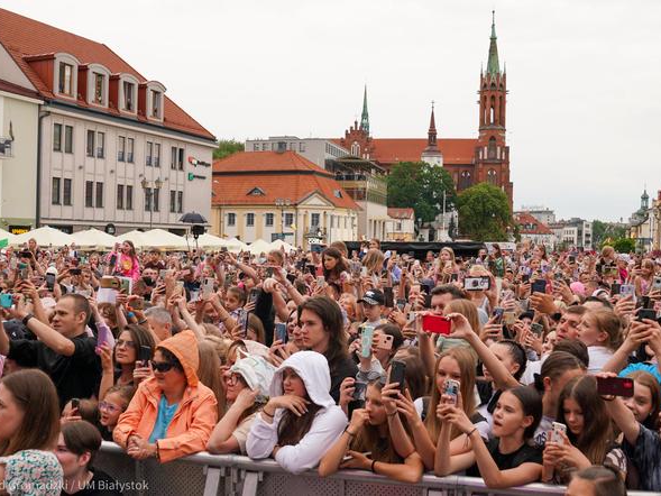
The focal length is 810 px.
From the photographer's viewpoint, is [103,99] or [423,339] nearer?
[423,339]

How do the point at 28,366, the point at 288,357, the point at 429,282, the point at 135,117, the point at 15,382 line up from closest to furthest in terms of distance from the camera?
the point at 15,382 < the point at 288,357 < the point at 28,366 < the point at 429,282 < the point at 135,117

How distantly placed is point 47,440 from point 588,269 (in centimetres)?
1494

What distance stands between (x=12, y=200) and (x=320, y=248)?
25795mm

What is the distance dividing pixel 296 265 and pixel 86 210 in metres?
28.9

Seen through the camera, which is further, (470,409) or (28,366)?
(28,366)

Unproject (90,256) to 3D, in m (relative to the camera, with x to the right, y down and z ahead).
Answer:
(-7.30, 0.26, 24.68)

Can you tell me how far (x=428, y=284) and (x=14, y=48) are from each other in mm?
37726

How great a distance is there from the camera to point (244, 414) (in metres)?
4.94

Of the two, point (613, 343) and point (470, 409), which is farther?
point (613, 343)

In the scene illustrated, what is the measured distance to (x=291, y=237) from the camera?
79.7 metres

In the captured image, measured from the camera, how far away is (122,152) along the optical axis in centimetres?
4753

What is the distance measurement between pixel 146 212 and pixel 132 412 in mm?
46083

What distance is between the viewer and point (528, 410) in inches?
177

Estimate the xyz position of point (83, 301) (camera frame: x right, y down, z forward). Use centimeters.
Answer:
(-194, 42, 637)

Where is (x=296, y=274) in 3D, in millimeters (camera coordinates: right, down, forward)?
(-547, 428, 13229)

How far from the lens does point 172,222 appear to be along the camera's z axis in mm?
52522

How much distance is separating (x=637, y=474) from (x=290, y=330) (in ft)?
9.54

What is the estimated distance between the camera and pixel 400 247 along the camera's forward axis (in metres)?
38.0

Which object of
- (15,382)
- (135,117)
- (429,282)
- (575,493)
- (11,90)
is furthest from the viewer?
(135,117)

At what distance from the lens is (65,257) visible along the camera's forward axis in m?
21.5

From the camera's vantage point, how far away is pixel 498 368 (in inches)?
206

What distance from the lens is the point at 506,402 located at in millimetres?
4506
